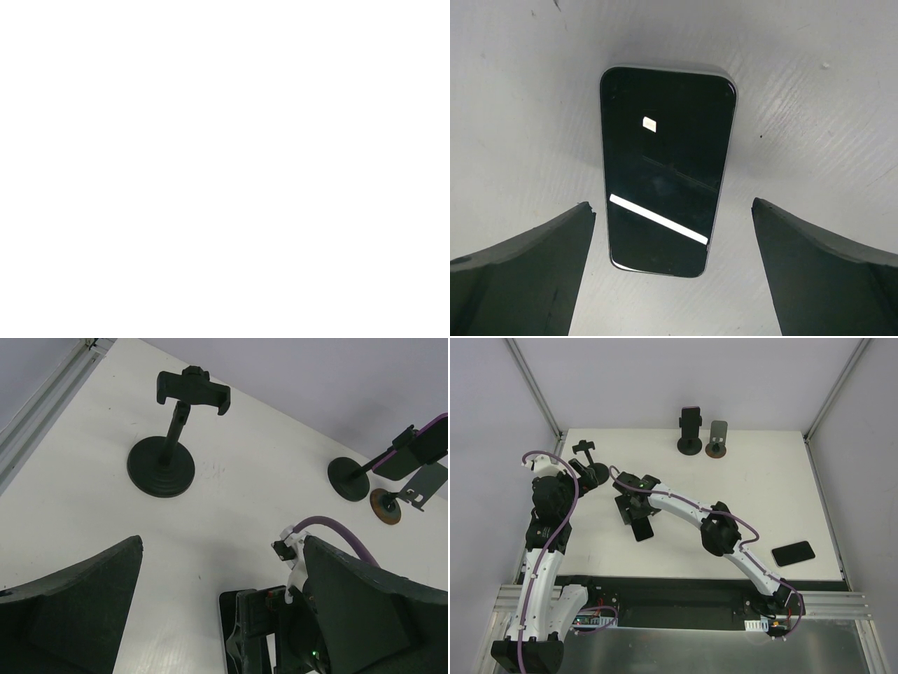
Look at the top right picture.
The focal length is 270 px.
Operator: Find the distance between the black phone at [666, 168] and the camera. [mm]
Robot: The black phone at [666, 168] sits about 163 millimetres away.
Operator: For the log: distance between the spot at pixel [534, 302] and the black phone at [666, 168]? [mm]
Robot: Somewhere around 98 millimetres.
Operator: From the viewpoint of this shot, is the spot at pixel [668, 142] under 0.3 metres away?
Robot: yes
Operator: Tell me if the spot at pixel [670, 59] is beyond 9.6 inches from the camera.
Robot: no
